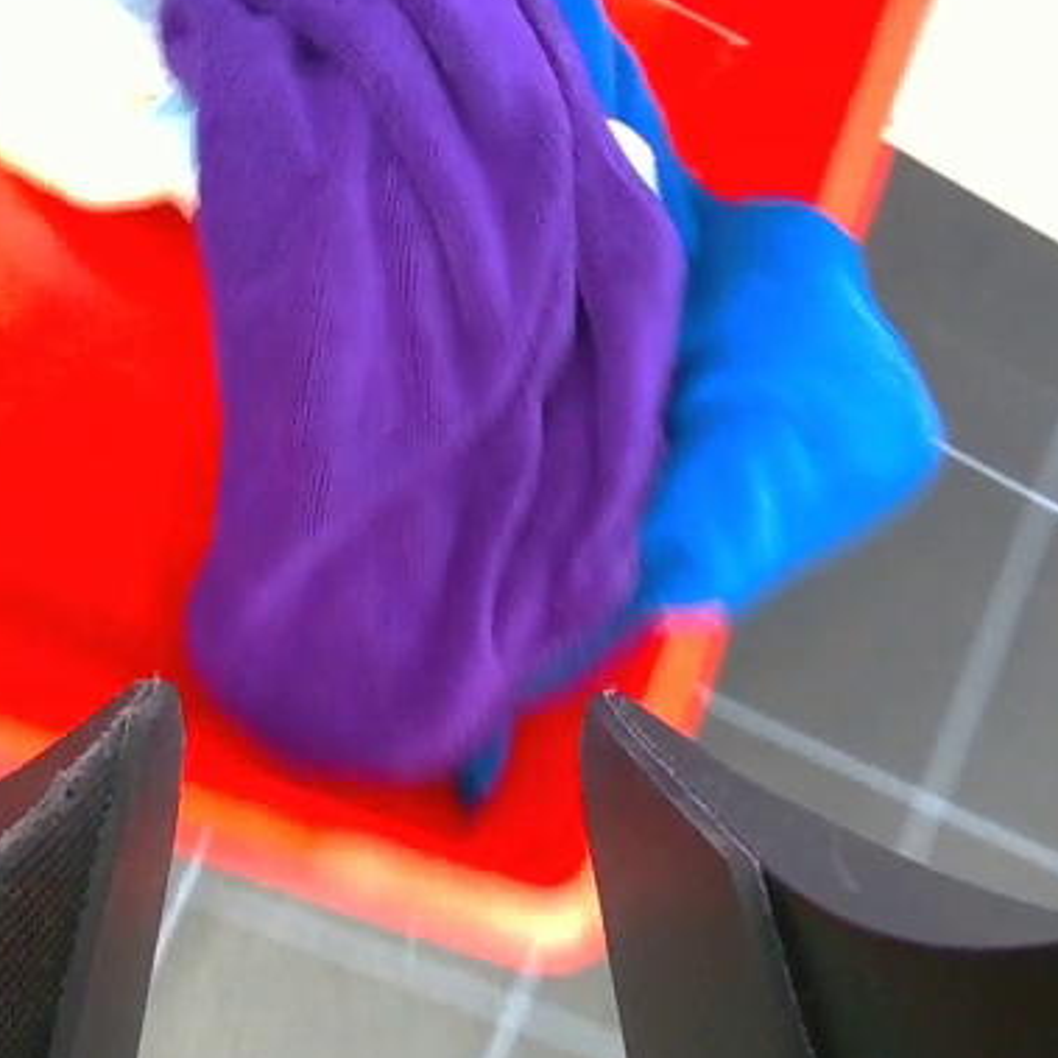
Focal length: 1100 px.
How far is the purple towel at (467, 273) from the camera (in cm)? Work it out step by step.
Real size ≈ 10.4 cm
Endpoints: (219, 342), (666, 219)
Apparent size = sqrt((666 - 219)^2 + (342 - 219)^2) = 464 px
Depth = focal length * real size / apparent size = 1100 * 10.4 / 464 = 24.7 cm
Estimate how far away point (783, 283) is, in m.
0.251
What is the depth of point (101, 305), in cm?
29.7
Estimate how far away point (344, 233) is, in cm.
23.2
